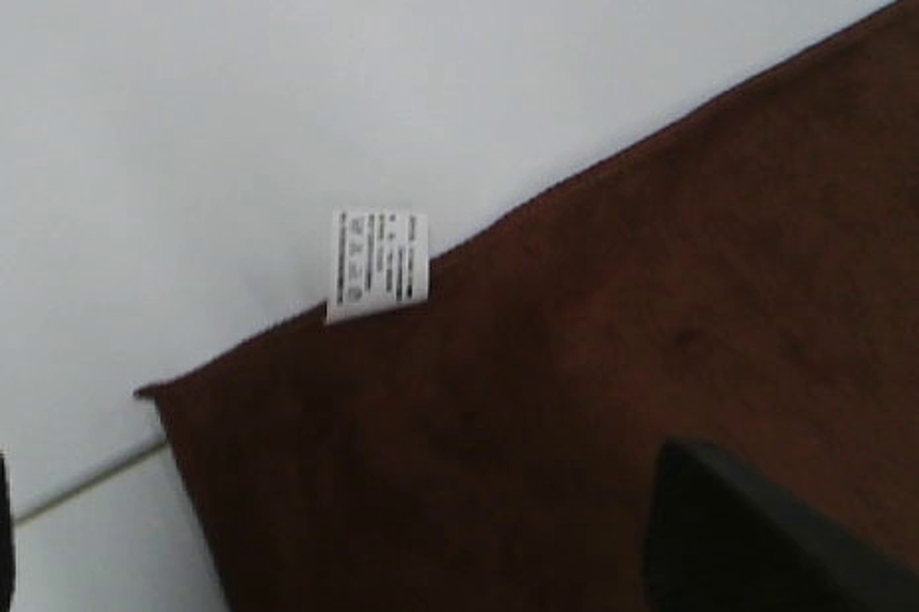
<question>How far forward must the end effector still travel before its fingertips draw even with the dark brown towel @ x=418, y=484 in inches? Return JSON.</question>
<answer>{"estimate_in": 4.1}</answer>
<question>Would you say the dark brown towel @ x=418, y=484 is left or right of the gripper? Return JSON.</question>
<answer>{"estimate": "right"}</answer>
